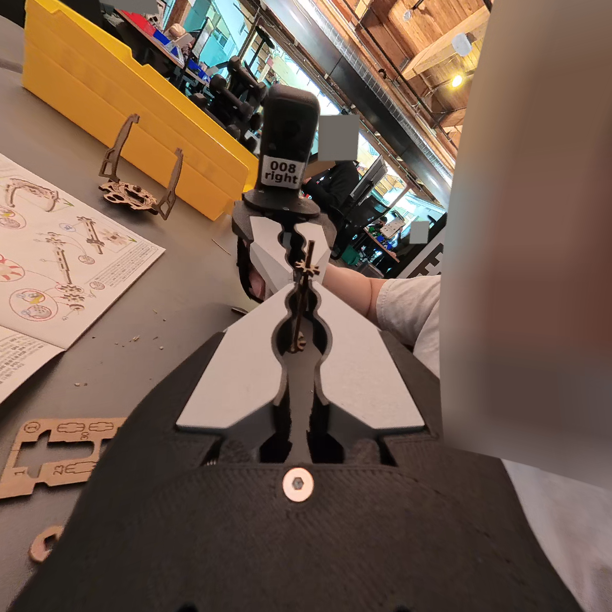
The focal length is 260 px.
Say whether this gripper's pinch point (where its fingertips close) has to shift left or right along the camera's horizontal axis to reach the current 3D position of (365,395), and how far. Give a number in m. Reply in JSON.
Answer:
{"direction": "right", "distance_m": 0.017}

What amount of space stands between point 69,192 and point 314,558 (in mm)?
330

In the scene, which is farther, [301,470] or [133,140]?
[133,140]

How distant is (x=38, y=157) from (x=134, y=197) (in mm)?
79

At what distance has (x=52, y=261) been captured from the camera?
176mm

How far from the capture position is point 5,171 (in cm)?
20.5

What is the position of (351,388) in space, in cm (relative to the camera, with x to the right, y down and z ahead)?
(1.3, 2.4, 7.4)

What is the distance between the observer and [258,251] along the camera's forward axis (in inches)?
7.13

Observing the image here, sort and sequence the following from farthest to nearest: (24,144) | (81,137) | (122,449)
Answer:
(81,137)
(24,144)
(122,449)

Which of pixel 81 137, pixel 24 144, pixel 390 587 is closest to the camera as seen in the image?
pixel 390 587

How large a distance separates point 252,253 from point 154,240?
154 millimetres

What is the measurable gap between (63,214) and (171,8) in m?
6.694

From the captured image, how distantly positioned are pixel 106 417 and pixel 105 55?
0.408 m

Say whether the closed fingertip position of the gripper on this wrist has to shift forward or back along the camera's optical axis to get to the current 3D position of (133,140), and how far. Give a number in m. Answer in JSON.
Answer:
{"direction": "forward", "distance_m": 0.198}

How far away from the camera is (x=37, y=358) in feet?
0.403

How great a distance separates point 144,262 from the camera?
23.4 cm

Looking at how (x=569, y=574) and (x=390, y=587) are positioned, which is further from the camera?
(x=569, y=574)

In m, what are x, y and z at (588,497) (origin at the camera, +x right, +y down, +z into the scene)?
(0.199, 0.135, 0.181)

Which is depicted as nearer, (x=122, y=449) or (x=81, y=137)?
(x=122, y=449)

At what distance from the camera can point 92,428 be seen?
0.125 m

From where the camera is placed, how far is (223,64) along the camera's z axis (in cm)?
451.0

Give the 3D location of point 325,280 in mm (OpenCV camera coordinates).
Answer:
(31, -39, 399)

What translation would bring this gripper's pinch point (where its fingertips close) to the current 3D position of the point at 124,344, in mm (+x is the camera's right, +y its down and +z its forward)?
(-120, 40, 17)

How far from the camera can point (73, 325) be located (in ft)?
0.505

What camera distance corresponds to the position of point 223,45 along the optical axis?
4862 millimetres

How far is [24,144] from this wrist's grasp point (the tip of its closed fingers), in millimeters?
315

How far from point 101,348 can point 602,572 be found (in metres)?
0.336
